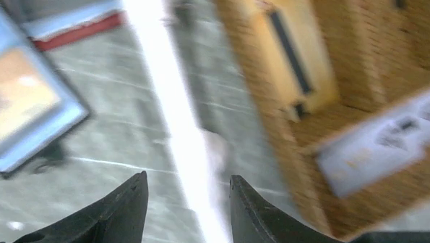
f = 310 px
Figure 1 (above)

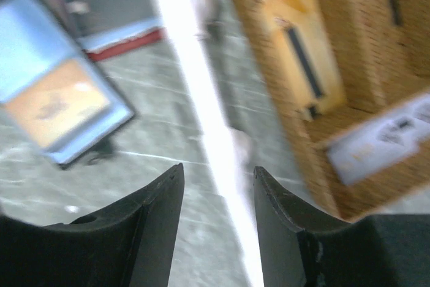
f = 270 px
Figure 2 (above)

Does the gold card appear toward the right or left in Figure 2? left
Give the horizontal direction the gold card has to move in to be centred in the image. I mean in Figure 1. right
